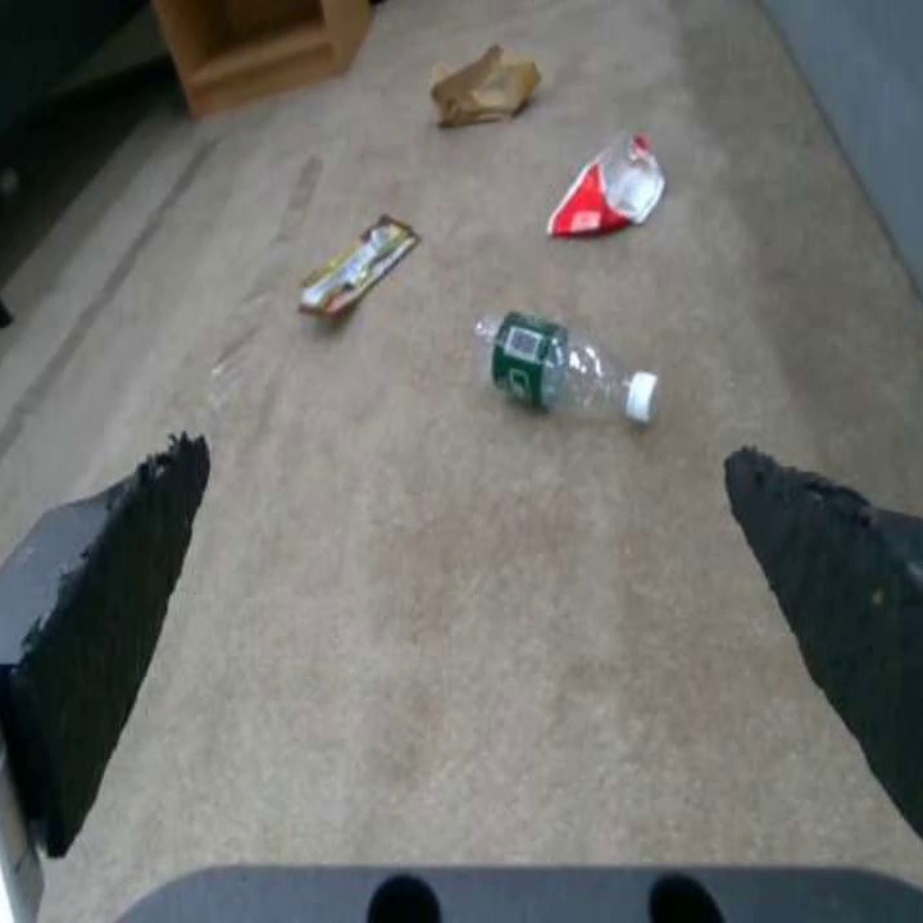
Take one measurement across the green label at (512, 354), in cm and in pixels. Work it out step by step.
Physical size ≈ 5.1 cm
Edges: (493, 349), (546, 364)
Size in the image = sqrt((546 - 493)^2 + (364 - 349)^2) = 55 px
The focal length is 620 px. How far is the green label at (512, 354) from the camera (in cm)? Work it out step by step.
Depth = focal length * physical size / size in the image = 620 * 5.1 / 55 = 57.5 cm
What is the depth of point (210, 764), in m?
0.481
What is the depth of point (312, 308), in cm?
77.2
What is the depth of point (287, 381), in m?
0.756
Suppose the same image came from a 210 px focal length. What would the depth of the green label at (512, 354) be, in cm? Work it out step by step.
Depth = focal length * physical size / size in the image = 210 * 5.1 / 55 = 19.5 cm
